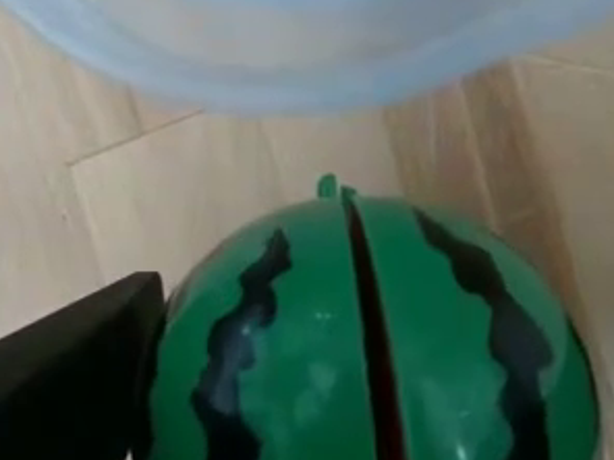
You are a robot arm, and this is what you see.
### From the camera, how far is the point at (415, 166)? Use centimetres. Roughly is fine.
12cm

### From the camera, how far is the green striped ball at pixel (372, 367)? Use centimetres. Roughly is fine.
8cm

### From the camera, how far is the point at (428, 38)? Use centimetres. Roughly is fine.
11cm

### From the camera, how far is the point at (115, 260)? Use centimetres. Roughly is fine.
15cm

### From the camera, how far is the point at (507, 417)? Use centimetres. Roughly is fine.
7cm

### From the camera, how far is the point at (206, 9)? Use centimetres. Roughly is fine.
13cm

